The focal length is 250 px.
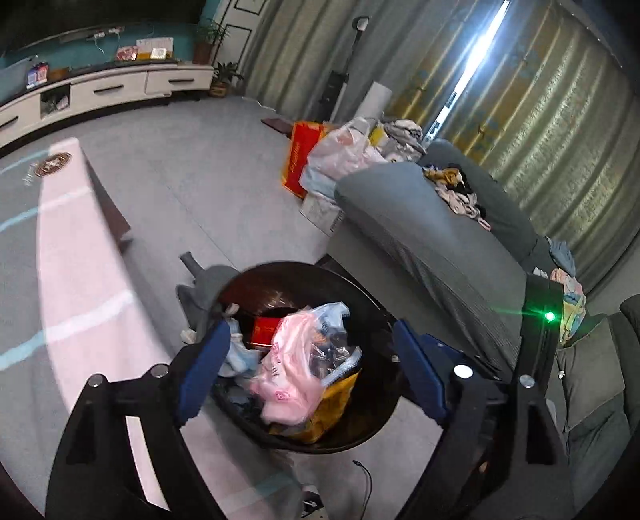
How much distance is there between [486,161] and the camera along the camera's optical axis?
124.0cm

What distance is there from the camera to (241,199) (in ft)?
3.305

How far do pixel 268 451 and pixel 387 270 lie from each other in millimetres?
616

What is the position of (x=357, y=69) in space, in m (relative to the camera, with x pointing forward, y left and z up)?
(1.453, -0.360, 1.437)

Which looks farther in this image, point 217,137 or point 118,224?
point 217,137

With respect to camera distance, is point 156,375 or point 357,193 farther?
point 357,193

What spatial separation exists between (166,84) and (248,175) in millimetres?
1183

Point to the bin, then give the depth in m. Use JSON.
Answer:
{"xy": [376, 424], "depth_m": 0.205}

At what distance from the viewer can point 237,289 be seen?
254mm

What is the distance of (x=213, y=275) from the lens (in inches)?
17.38

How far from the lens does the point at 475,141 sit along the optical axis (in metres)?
1.229

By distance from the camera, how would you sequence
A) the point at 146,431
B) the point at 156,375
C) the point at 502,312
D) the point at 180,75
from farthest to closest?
the point at 180,75
the point at 502,312
the point at 156,375
the point at 146,431

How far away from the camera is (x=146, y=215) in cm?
74.2

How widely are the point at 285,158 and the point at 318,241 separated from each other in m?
0.706

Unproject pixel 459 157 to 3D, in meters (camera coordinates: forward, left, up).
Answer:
(1.042, -0.777, 0.523)

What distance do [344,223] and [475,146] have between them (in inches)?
50.72

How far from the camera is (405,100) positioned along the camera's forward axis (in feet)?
4.538

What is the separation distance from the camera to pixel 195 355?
0.080 meters
